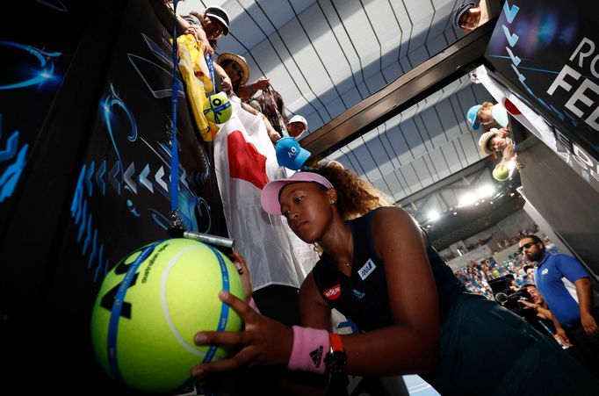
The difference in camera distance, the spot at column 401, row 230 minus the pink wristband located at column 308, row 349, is 0.166 m.
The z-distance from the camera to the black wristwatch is 0.586 m.
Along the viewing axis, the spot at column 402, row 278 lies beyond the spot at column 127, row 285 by 0.172 m.
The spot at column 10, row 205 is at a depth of 0.438 m.
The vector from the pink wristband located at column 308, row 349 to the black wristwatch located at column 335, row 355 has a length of 0.056 m.
